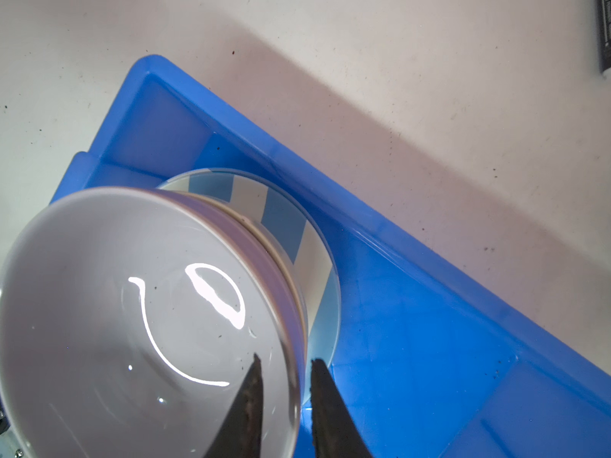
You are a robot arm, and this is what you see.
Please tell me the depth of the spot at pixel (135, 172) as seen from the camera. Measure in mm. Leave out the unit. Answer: 190
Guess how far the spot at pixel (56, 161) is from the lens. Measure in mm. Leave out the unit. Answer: 268
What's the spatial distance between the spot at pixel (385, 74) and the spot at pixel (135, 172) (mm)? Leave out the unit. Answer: 227
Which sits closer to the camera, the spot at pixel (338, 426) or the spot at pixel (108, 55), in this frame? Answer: spot at pixel (338, 426)
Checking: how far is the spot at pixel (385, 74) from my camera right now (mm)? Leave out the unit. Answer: 236
